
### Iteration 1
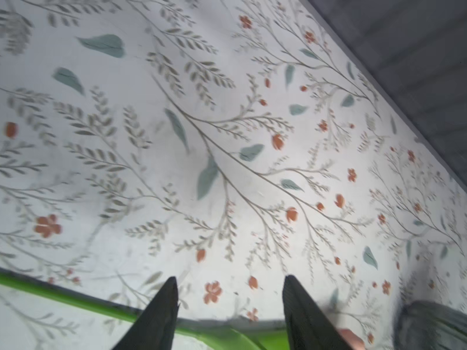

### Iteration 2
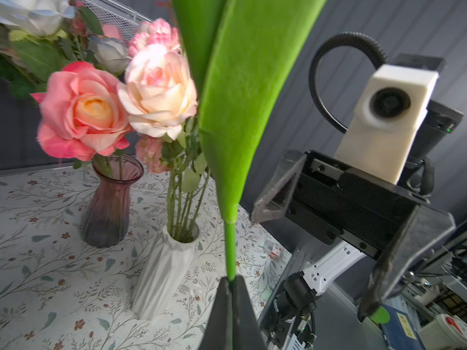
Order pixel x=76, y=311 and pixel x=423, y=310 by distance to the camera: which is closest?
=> In the comparison between pixel x=76, y=311 and pixel x=423, y=310, the closer to the camera is pixel x=76, y=311.
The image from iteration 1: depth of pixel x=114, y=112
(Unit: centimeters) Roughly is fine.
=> The camera sees pixel x=114, y=112 at a depth of 15 cm.
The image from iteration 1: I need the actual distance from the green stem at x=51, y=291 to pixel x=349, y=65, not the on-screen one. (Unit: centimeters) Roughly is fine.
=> Measured point to point, the green stem at x=51, y=291 and pixel x=349, y=65 are 39 cm apart.
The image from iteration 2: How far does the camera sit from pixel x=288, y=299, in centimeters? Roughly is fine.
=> The estimated depth of pixel x=288, y=299 from the camera is 52 cm.
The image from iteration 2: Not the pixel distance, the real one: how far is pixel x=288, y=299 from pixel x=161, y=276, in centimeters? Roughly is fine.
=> Pixel x=288, y=299 and pixel x=161, y=276 sit about 35 cm from each other.
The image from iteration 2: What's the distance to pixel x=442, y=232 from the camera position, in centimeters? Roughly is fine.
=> The camera sees pixel x=442, y=232 at a depth of 12 cm.
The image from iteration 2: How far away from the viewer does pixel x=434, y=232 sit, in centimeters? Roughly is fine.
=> The camera sees pixel x=434, y=232 at a depth of 12 cm.
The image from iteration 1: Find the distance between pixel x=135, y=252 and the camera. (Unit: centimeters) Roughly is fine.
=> The camera is separated from pixel x=135, y=252 by 15 cm.
